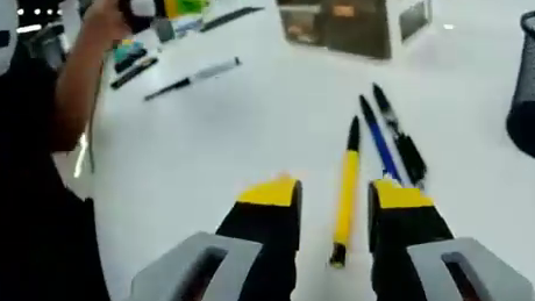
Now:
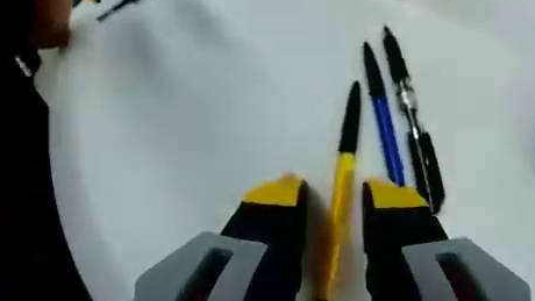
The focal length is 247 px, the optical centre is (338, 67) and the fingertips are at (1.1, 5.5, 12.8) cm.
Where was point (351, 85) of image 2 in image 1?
[352, 118]
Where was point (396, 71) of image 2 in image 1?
[381, 105]
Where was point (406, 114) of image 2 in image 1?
[391, 126]
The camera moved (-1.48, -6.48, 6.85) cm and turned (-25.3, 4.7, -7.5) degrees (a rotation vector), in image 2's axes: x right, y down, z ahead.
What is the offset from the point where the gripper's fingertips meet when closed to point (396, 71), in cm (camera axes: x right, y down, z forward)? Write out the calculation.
Same point in image 1: (381, 105)
Lens distortion: small
Without the rotation = (381, 105) rotated by (25.3, -4.7, 7.5) degrees = (363, -2)
Parallax in y = -2 - 71 = -73 px
Pixels from centre = -2 - 67 = -69 px
Depth = (focal length * move down - pixels from centre * move ahead) / parallax = (247 * (-6.48) - (-69) * 6.85) / (-73) = (-1600.56 - (-472.65)) / (-73) = -1127.91 / (-73) = 15.5 cm
Right of the camera = (x - centre x) * depth / focal length = (396 - 338) * 15.5 / 247 = 3.6 cm
Down from the camera = (y - centre y) * depth / focal length = (71 - 67) * 15.5 / 247 = 0.3 cm
Offset = (right, down, depth) - fingertips = (3.6, 0.3, 15.5) - (1.1, 5.5, 12.8) = (2.5, -5.2, 2.7) cm
Between the fingers? no
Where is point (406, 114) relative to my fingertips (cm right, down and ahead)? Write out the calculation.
Same point in image 1: (391, 126)
Lens distortion: small
Without the rotation = (391, 126) rotated by (25.3, -4.7, 7.5) degrees = (369, 20)
Parallax in y = 20 - 114 = -94 px
Pixels from centre = 20 - 67 = -47 px
Depth = (focal length * move down - pixels from centre * move ahead) / parallax = (247 * (-6.48) - (-47) * 6.85) / (-94) = (-1600.56 - (-321.95)) / (-94) = -1278.61 / (-94) = 13.6 cm
Right of the camera ≈ 3.9 cm
Down from the camera ≈ 2.7 cm
Offset = (right, down, depth) - fingertips = (3.9, 2.7, 13.6) - (1.1, 5.5, 12.8) = (2.8, -2.8, 0.8) cm
Between the fingers? no
